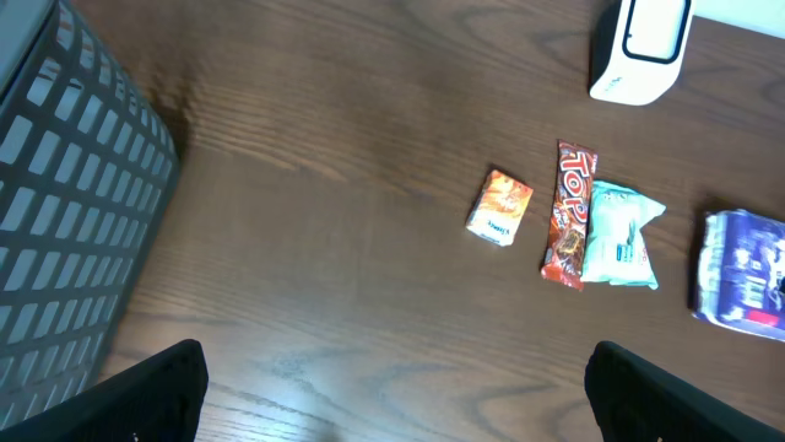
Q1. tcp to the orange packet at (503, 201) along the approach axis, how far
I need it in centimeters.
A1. Estimated 35.2 cm.

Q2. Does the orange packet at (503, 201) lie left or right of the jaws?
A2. right

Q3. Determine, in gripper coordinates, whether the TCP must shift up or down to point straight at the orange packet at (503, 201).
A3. Shift down.

